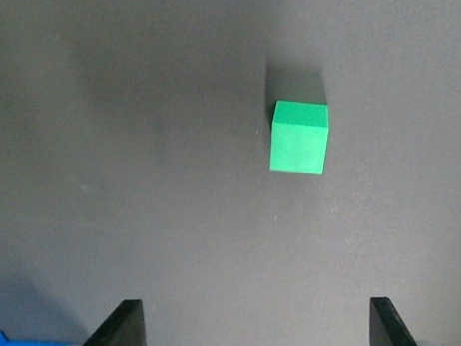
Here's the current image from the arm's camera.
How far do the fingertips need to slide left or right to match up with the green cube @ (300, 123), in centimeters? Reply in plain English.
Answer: The left/right displacement of the green cube @ (300, 123) relative to the tool tip is 2.2 centimeters right.
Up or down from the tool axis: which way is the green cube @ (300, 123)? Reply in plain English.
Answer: In the gripper frame, pointing straight at the green cube @ (300, 123) requires the gripper to move up.
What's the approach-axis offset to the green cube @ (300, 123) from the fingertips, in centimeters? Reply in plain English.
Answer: In the pointing direction, the distance still to close between the jaws and the green cube @ (300, 123) is 8.4 centimeters.
